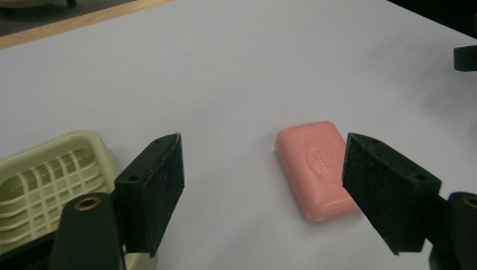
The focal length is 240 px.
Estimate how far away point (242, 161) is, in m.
0.212
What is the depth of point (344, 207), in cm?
16.7
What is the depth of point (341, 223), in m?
0.183
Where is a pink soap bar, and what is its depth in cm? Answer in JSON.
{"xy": [311, 144], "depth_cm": 19.1}
